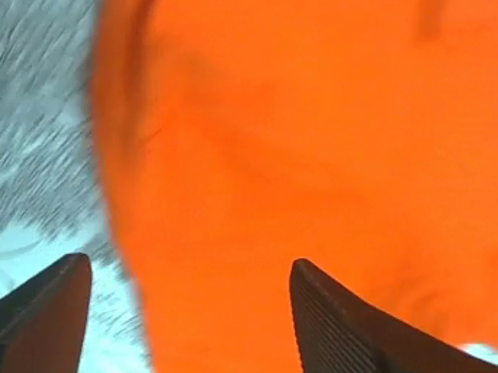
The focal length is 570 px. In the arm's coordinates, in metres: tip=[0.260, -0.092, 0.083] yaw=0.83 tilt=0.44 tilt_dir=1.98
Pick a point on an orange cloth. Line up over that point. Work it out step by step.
Orange cloth: at (381, 64)
Where the gripper would land: (152, 166)
Error right in the picture: about 0.085 m
Error up in the picture: about 0.034 m
Picture right, in the arm's axes = (cos(yaw), sin(yaw)) = (cos(0.83), sin(0.83)) = (0.675, 0.738)
Picture up, in the arm's axes = (-sin(yaw), cos(yaw)) = (-0.738, 0.675)
Move = error right * picture right + error up * picture up = 0.085 * (0.675, 0.738) + 0.034 * (-0.738, 0.675) = (0.032, 0.086) m
Target = tip + move = (0.260, -0.092) + (0.032, 0.086) = (0.292, -0.006) m
Length of the move = sqrt(0.032^2 + 0.086^2) = 0.092 m
Lined up to begin with (within 0.02 m)? 0.092 >= 0.02, so no
